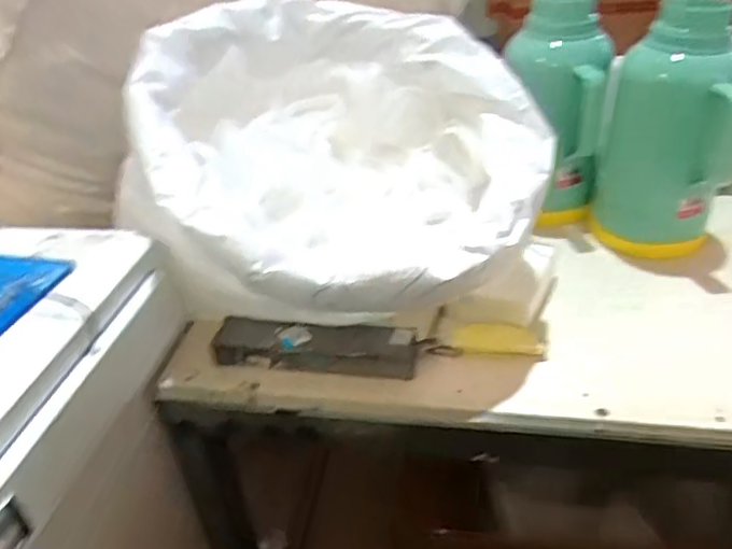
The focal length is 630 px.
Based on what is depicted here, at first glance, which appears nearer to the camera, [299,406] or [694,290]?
[299,406]

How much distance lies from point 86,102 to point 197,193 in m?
0.499

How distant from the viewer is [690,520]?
2.512ft

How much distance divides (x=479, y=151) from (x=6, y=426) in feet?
1.518

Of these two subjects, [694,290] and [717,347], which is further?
[694,290]

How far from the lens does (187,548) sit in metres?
0.812

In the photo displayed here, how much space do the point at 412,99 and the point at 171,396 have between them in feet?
1.268

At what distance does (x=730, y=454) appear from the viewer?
1.770 feet

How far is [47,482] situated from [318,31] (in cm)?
63.2

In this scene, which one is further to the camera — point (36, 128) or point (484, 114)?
point (36, 128)

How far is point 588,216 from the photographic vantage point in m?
0.794

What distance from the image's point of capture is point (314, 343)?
610 millimetres

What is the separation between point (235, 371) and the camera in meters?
0.633

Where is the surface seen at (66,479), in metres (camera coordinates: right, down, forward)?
(-0.373, 0.255, 0.780)

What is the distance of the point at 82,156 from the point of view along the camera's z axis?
945mm

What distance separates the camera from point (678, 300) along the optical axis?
2.188ft

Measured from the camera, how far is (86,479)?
0.788 metres

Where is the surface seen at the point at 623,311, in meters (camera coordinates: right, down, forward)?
(0.272, 0.039, 0.662)

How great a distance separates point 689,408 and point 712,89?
0.319 m

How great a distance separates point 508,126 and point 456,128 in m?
0.051

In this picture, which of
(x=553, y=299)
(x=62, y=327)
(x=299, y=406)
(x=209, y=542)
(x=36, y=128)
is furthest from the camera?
(x=36, y=128)

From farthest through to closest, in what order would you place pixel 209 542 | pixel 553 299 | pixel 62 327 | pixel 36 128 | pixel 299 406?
pixel 36 128, pixel 209 542, pixel 553 299, pixel 299 406, pixel 62 327

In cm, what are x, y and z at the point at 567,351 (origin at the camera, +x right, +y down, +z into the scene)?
(19.7, 7.5, 61.2)
